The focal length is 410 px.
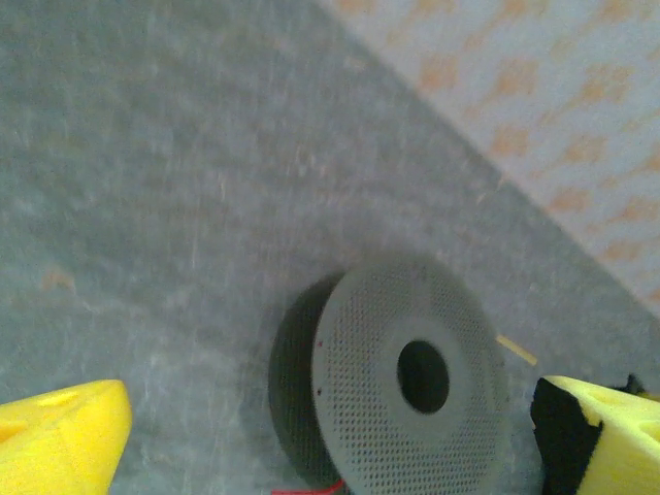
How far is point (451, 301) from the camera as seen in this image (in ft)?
1.14

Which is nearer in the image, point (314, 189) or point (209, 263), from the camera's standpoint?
point (209, 263)

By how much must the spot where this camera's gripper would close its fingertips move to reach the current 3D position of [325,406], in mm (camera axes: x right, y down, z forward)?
(-1, 65, 160)

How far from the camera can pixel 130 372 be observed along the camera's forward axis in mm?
262

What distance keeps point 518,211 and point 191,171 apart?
0.47 m

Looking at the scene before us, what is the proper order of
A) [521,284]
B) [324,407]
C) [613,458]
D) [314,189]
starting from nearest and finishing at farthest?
[613,458] < [324,407] < [314,189] < [521,284]

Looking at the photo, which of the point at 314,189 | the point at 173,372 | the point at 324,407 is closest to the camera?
the point at 324,407

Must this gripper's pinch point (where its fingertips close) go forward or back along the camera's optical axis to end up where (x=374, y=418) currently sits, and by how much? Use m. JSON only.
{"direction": "forward", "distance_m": 0.177}

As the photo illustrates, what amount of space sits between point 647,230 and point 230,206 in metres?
0.62

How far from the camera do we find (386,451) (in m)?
0.27

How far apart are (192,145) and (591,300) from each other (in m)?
0.62

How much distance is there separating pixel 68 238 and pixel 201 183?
0.347 feet

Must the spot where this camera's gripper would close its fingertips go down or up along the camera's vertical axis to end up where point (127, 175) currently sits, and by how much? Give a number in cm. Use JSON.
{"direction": "up", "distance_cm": 8.9}

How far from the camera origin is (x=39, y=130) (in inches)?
10.96

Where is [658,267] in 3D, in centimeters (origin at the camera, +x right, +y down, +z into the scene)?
(54.6, 3.1, 65.8)

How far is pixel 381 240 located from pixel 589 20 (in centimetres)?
32.0

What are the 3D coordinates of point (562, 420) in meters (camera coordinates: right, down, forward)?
(0.049, 0.035, 0.082)

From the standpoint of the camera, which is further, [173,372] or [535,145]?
[535,145]

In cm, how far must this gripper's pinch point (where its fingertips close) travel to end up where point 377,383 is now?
20.0

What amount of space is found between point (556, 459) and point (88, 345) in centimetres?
26.1

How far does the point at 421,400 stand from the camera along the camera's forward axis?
317mm

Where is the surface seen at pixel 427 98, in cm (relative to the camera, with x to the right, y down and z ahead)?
(13.9, -20.4, 54.9)

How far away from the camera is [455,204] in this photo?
510 mm

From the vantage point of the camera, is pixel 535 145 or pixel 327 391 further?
pixel 535 145

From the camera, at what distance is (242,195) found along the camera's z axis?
348 millimetres

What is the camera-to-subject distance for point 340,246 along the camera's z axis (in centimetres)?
38.8

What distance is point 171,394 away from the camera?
10.66 inches
